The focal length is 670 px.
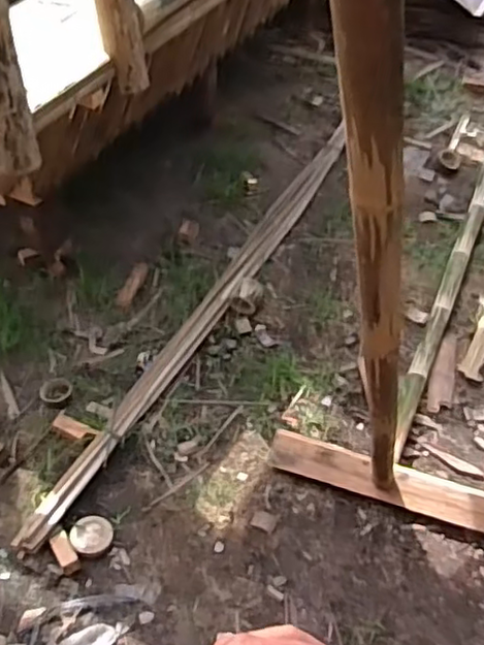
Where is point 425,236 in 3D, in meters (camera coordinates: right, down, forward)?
(0.710, -0.328, 2.652)

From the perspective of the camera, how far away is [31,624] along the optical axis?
153.6 centimetres

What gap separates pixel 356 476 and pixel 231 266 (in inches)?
39.58

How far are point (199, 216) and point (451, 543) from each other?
159.1cm

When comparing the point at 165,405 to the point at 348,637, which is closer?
the point at 348,637

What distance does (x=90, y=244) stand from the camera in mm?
2501

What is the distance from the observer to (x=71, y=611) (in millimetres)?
1550

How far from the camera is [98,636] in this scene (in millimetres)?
1512

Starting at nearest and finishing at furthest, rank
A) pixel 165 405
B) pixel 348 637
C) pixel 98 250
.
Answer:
pixel 348 637, pixel 165 405, pixel 98 250

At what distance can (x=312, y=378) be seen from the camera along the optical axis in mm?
2096

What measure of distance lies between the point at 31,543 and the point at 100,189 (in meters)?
1.373

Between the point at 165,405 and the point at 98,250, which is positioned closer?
the point at 165,405

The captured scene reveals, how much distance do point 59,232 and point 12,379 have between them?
0.589 m

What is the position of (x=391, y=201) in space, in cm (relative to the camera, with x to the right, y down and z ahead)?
(17.1, -13.7, 78.5)

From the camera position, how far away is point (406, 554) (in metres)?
1.653

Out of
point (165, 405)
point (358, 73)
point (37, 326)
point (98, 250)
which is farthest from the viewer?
point (98, 250)

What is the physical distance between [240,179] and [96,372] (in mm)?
1164

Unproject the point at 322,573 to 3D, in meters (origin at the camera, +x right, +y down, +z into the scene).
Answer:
(0.198, 0.618, 1.617)

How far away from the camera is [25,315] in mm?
2274

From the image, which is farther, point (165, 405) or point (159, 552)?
point (165, 405)

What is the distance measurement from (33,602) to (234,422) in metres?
0.735

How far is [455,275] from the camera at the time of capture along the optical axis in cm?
239.2

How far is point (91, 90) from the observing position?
67.82 inches
